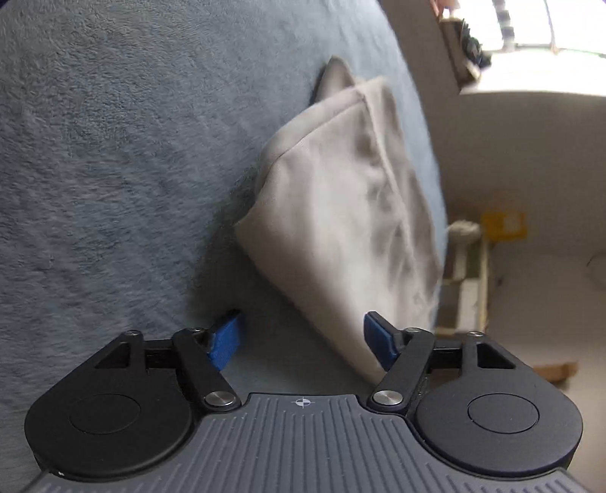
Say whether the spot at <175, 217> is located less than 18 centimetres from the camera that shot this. Yes.
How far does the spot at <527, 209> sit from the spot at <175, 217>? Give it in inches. They're about 76.0 inches apart.
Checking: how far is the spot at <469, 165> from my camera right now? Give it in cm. The camera is 138.8 centimetres from the spot at <469, 165>.
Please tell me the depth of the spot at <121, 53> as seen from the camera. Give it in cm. 9.5 centimetres.
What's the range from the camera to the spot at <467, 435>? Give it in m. Around 0.043 metres.
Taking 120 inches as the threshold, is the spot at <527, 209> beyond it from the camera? No.
